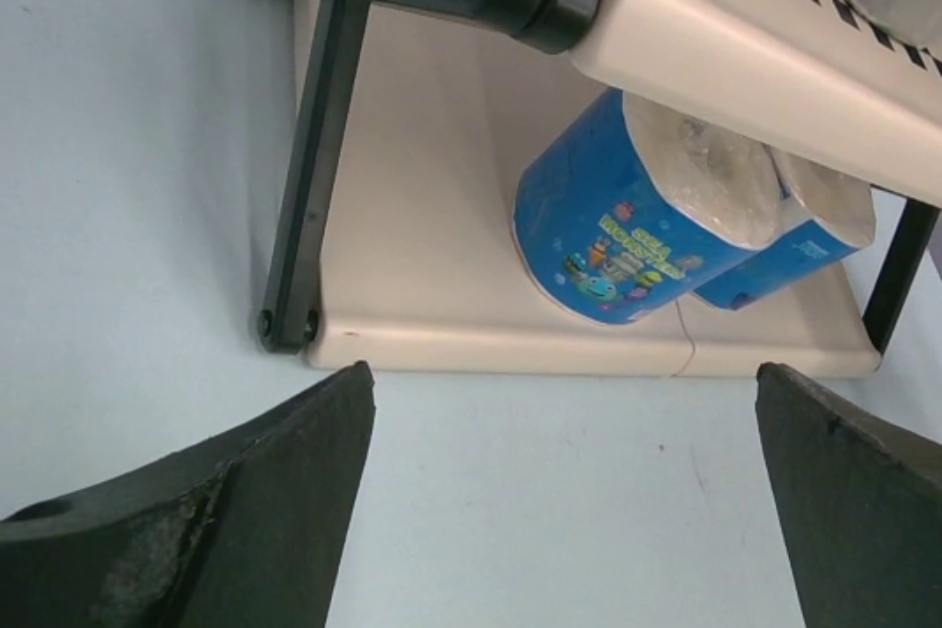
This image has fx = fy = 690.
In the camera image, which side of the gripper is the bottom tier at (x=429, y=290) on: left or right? left
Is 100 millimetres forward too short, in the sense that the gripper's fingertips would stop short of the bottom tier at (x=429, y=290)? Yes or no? yes
